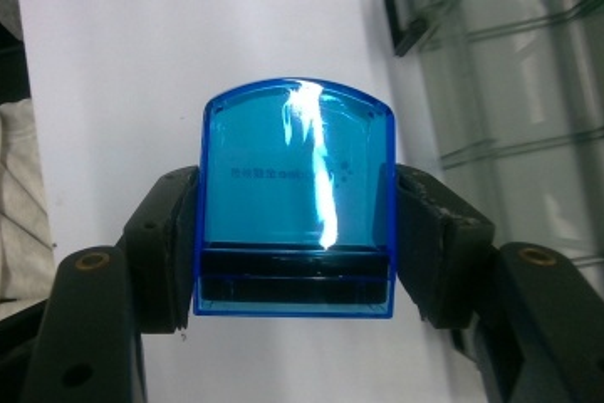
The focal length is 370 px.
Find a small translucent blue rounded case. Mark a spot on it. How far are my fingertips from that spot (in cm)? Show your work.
Where the fingertips would meet: at (293, 222), depth: about 11.2 cm
Small translucent blue rounded case: at (296, 259), depth: about 8.7 cm
Forward = object depth - fingertip depth = 8.7 - 11.2 = -2.5 cm
Right of the fingertips: about -0.1 cm
Down from the fingertips: about 0.7 cm
Total distance = sqrt(forward^2 + right^2 + down^2) = sqrt((-2.5)^2 + (-0.1)^2 + 0.7^2) = 2.6 cm
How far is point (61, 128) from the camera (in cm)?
16.4
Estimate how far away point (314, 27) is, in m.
0.155
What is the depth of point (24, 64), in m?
0.363
